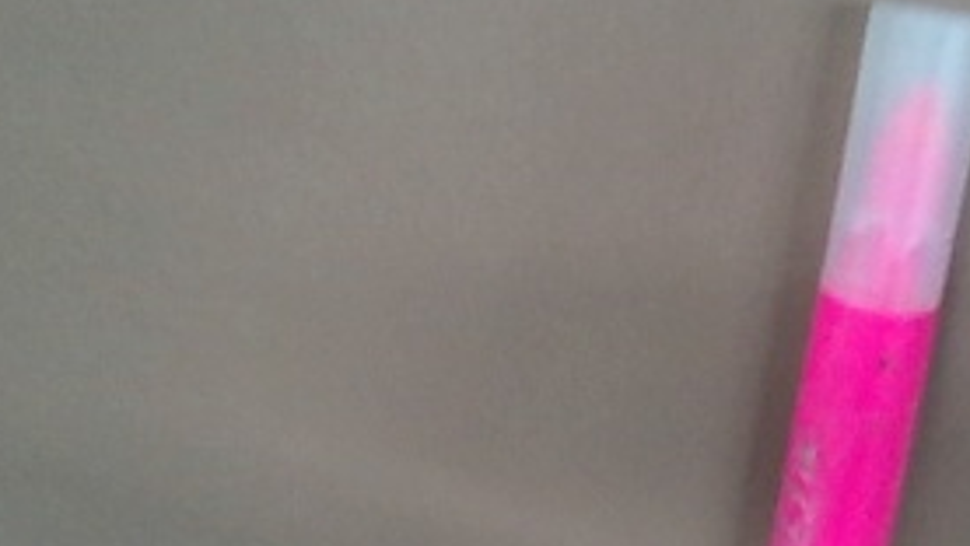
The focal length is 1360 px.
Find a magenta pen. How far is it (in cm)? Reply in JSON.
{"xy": [922, 64], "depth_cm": 16.0}
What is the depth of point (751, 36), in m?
0.167
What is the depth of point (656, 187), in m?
0.175
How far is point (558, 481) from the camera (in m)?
0.190
